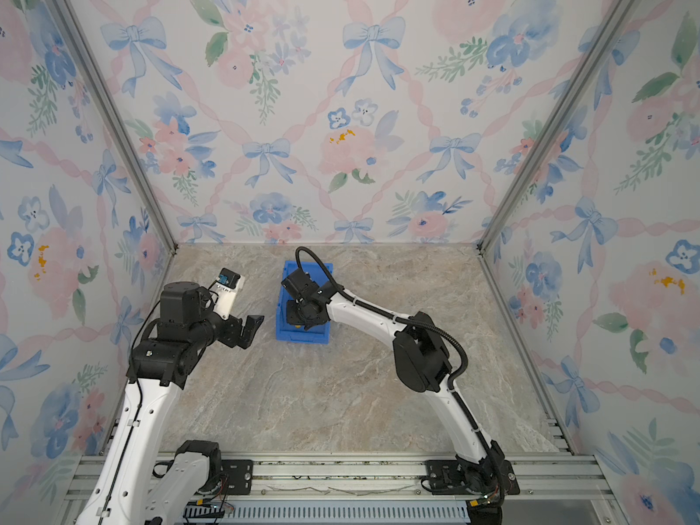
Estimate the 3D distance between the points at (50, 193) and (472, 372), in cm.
111.4
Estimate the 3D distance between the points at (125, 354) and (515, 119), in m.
1.30
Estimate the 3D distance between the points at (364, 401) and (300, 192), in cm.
67.6
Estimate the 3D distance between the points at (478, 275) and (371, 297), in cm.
39.7
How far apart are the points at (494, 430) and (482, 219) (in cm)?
70.5
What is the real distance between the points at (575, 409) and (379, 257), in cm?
69.2
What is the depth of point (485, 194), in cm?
108.6
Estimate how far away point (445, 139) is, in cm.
95.0
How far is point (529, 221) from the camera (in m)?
1.02
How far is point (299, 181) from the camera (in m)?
1.05
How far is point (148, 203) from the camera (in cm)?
107.3
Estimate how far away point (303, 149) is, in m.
0.97
